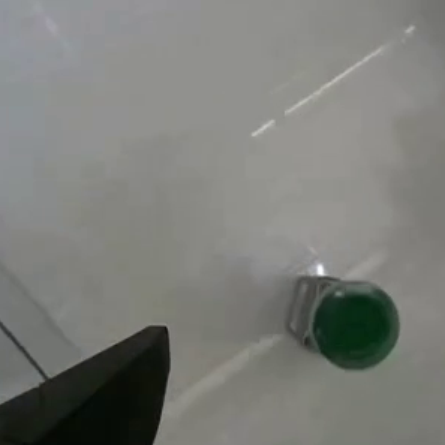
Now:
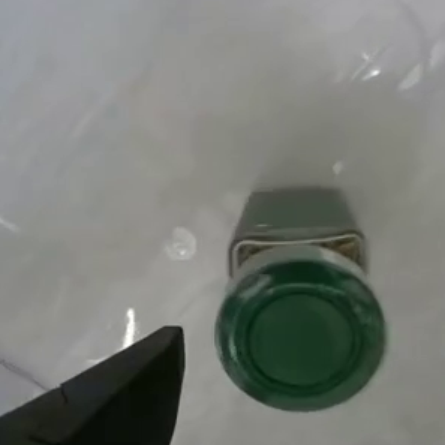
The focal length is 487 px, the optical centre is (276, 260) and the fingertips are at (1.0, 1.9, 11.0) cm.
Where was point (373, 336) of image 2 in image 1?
[393, 321]
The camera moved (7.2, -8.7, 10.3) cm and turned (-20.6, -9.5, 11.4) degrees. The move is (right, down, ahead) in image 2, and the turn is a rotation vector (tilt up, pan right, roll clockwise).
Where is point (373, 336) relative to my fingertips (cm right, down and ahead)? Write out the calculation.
Same point in image 1: (393, 321)
Lens distortion: small
Corrected for the turn = (393, 321) rotated by (20.6, 9.5, -11.4) degrees = (481, 107)
Disparity in y = 107 - 336 = -229 px
Pixels from centre = 107 - 260 = -153 px
Depth = (focal length * move down - pixels from centre * move ahead) / disparity = (487 * (-8.7) - (-153) * 10.3) / (-229) = (-4236.9 - (-1575.9)) / (-229) = -2661 / (-229) = 11.6 cm
Right of the camera = (x - centre x) * depth / focal length = (373 - 276) * 11.6 / 487 = 2.3 cm
Down from the camera = (y - centre y) * depth / focal length = (336 - 260) * 11.6 / 487 = 1.8 cm
From the fingertips = (right, down, depth) - fingertips = (2.3, 1.8, 11.6) - (1.0, 1.9, 11.0) = (1.3, -0.1, 0.6) cm
Between the fingers? maybe
